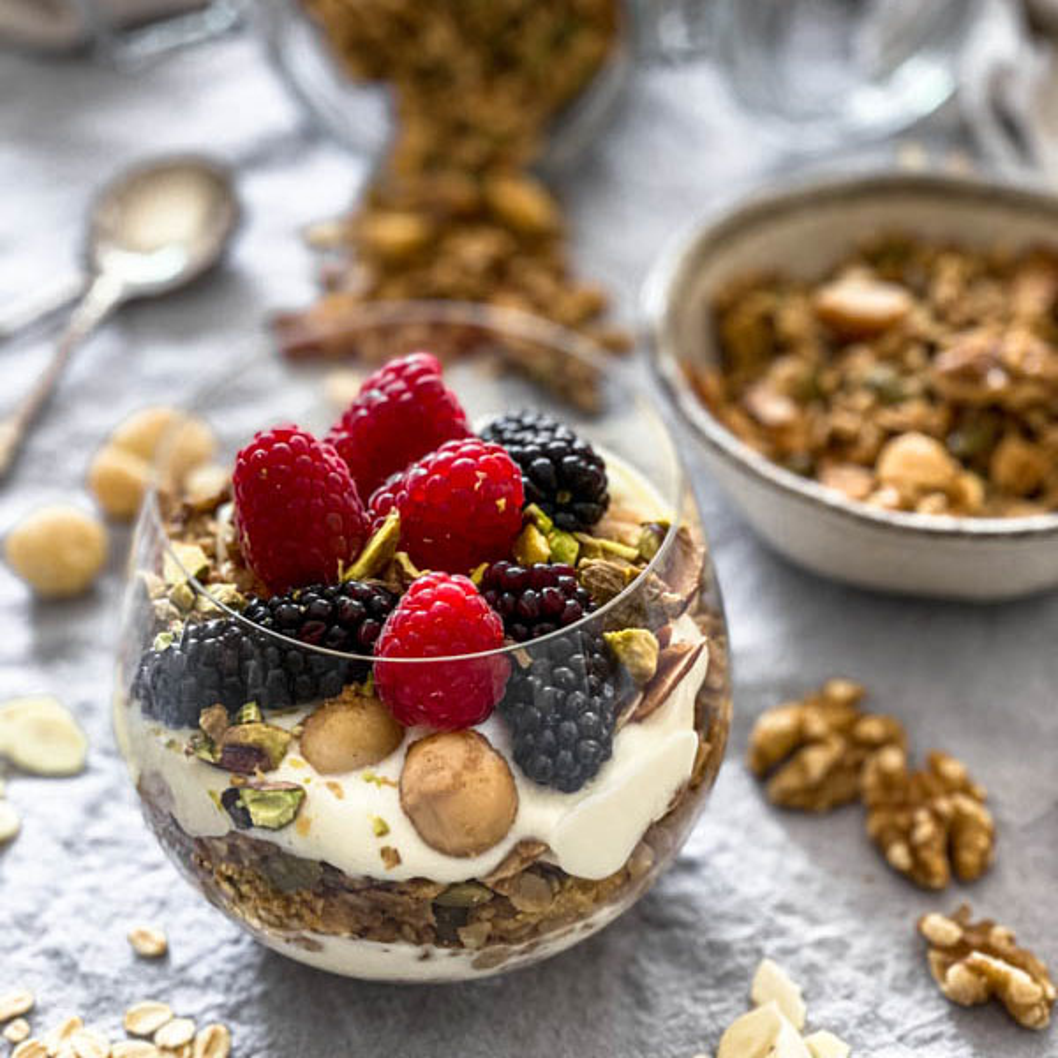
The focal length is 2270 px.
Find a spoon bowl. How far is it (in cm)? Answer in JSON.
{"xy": [163, 224], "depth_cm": 50.2}
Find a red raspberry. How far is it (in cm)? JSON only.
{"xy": [297, 508], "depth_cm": 32.1}
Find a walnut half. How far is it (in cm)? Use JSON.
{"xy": [819, 746], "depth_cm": 38.8}
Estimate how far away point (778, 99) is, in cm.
53.7
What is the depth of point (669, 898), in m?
0.371
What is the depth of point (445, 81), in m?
0.517
